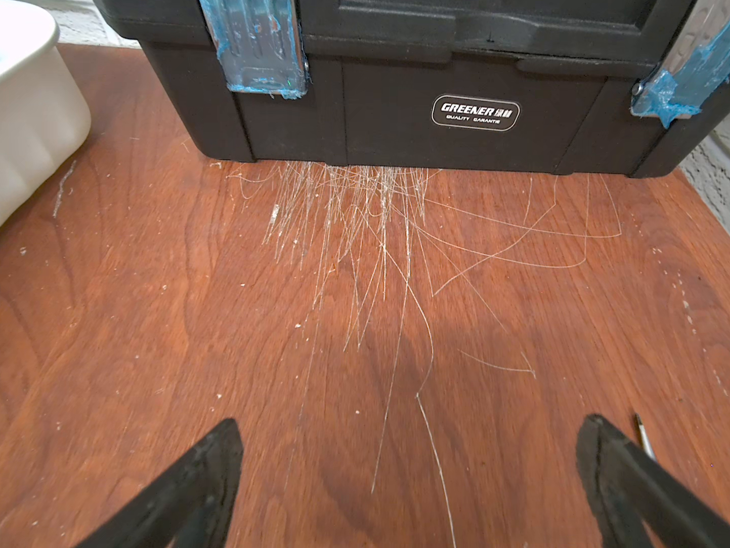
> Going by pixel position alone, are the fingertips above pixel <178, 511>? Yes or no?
yes
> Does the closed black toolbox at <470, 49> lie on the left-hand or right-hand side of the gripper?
right
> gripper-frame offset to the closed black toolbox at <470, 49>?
right by 29 mm; up by 93 mm; forward by 145 mm
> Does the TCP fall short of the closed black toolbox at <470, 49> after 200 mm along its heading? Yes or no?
no
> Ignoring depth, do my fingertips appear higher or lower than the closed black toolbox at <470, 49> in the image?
lower
